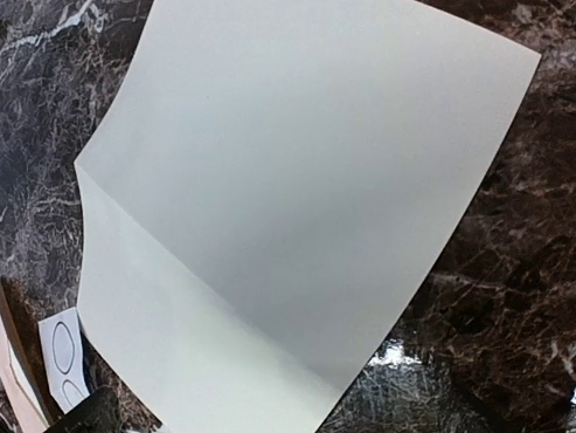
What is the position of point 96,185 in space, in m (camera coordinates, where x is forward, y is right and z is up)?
(0.174, -0.090, 0.014)

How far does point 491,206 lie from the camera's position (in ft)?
0.31

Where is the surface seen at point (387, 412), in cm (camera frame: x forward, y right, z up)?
(11.5, 3.2, -6.2)

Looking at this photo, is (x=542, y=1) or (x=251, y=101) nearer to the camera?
(x=542, y=1)

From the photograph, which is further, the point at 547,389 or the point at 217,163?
the point at 217,163

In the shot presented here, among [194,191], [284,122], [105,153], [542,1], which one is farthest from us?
[105,153]

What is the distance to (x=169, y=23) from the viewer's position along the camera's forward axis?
14.0 centimetres

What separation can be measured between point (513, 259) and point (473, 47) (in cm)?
5.6

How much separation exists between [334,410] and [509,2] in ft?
0.44

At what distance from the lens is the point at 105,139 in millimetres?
167

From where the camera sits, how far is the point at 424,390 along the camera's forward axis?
0.354 ft

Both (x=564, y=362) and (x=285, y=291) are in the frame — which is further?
(x=285, y=291)

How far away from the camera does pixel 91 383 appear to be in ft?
0.66

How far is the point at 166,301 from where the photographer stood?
0.517 ft

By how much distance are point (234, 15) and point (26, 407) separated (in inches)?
14.60

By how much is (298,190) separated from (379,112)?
0.110ft

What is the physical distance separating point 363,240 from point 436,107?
4.2cm

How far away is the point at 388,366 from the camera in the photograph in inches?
4.46

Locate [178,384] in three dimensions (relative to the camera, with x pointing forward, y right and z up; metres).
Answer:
(0.163, -0.048, -0.075)

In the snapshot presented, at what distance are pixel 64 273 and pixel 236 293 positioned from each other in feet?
0.41

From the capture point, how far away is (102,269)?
18.0 cm

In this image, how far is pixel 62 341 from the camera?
209 millimetres

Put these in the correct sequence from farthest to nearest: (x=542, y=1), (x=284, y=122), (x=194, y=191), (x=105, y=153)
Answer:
1. (x=105, y=153)
2. (x=194, y=191)
3. (x=284, y=122)
4. (x=542, y=1)
